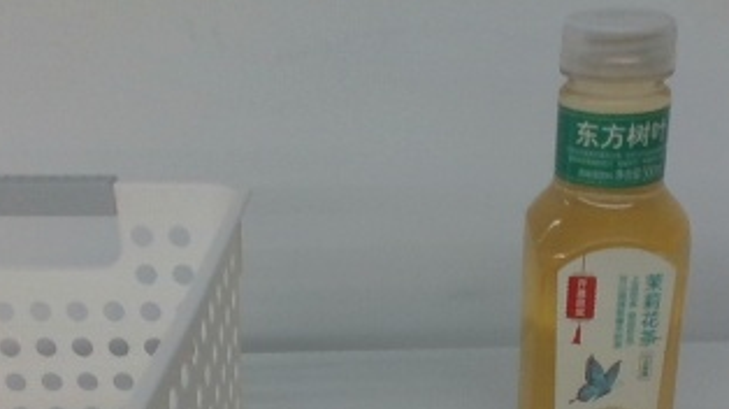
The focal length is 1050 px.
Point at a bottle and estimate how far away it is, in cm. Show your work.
Position in the image: (609, 219)
Endpoints: (523, 267), (685, 272)
Span in the image = sqrt((685 - 523)**2 + (272 - 267)**2) = 162 px
Actual span ~ 5.9 cm
Distance from the camera = focal length * actual span / span in the image = 1050 * 5.9 / 162 = 38.2 cm
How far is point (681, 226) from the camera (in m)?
0.377
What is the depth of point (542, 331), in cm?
39.3
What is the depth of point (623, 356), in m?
0.391
